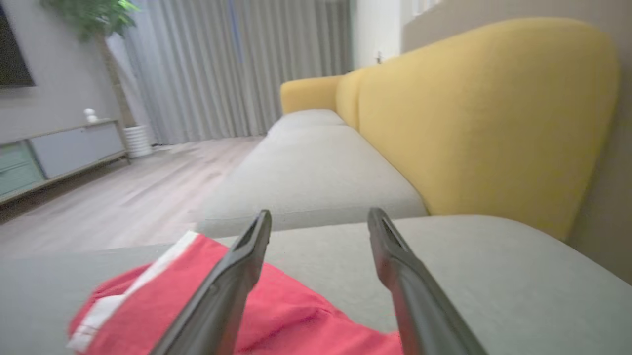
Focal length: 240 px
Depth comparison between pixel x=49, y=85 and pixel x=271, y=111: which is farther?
pixel x=271, y=111
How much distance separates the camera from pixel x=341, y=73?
3.22 m
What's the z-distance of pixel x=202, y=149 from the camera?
2.96 m
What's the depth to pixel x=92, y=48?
2.55 m
